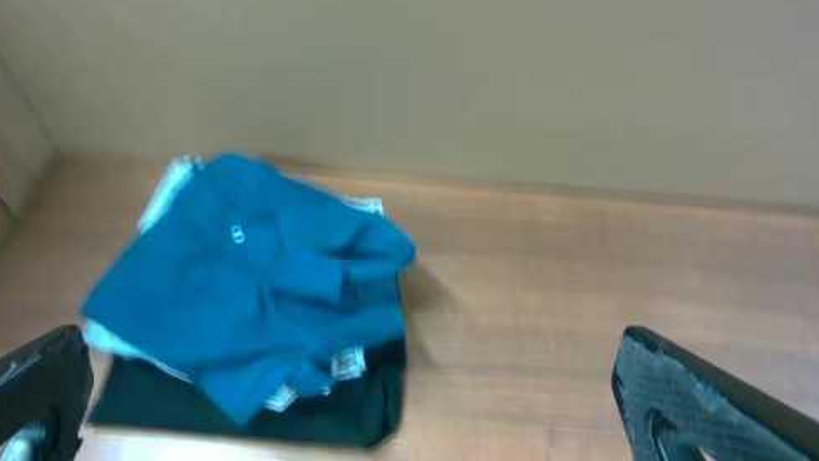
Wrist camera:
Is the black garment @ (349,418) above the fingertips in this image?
no
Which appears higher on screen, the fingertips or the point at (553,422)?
the fingertips
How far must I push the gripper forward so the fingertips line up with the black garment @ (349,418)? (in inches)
10.5 inches
